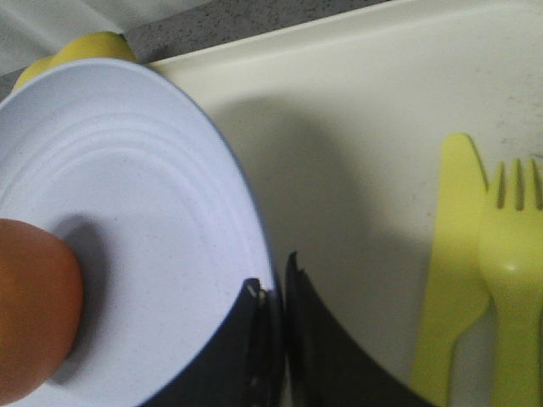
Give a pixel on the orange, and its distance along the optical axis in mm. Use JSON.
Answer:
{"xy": [35, 314], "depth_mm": 157}

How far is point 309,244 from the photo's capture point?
19.7 cm

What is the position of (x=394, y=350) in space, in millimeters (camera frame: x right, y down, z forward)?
(48, 60, 160)

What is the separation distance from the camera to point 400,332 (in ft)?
0.53

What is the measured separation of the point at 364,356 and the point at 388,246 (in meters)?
0.11

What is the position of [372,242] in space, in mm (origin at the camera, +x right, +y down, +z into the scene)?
(45, 21, 180)

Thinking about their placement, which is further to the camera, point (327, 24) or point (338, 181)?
point (327, 24)

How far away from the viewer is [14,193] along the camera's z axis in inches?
8.22

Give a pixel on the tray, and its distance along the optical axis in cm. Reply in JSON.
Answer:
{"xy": [356, 153], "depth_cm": 20.0}

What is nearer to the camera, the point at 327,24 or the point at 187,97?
the point at 187,97

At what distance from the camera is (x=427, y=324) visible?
154 mm

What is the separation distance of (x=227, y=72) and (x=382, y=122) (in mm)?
117

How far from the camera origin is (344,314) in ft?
0.58

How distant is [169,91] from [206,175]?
0.03 metres

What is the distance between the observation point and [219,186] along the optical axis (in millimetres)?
146

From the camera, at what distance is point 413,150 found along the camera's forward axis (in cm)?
18.5

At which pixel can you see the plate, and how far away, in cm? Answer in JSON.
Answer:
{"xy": [136, 221], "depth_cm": 17.5}

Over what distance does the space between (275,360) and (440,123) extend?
0.13 metres

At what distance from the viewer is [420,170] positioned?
18.0 centimetres

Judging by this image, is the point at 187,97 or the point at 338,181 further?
the point at 338,181
